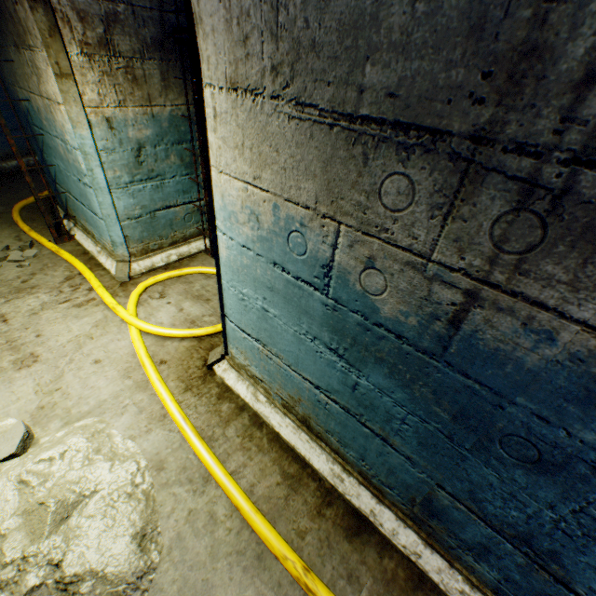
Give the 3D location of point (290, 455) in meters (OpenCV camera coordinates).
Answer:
(-0.05, 1.04, 1.97)

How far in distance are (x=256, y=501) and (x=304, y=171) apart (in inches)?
71.1

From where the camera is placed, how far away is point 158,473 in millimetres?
1826

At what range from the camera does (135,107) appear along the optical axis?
8.75 feet

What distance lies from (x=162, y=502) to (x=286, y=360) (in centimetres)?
107

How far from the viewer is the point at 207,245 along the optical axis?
3893mm

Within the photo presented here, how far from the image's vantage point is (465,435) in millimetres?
1109

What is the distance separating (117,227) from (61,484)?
2.31 meters

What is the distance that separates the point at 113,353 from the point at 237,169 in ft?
6.62

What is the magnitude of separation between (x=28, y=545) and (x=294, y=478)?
1.37m

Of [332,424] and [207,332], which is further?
[207,332]

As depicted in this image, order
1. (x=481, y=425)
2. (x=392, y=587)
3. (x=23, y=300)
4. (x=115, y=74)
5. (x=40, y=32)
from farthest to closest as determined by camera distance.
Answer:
(x=23, y=300)
(x=115, y=74)
(x=40, y=32)
(x=392, y=587)
(x=481, y=425)

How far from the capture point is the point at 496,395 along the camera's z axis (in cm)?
96

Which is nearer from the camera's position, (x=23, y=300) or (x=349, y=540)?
(x=349, y=540)

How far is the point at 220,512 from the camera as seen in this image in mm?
1696

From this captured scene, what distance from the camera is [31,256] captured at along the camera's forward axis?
135 inches

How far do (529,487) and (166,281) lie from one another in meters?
3.33

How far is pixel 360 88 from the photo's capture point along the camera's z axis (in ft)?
2.75

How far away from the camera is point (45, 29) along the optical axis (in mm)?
2100

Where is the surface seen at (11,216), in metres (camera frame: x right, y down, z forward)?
(-4.04, -1.15, 4.20)

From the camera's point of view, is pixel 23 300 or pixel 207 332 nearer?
pixel 207 332

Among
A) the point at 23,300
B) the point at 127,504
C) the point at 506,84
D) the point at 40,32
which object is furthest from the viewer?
the point at 23,300

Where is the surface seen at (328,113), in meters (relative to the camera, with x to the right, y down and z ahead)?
(0.09, -0.58, 0.93)
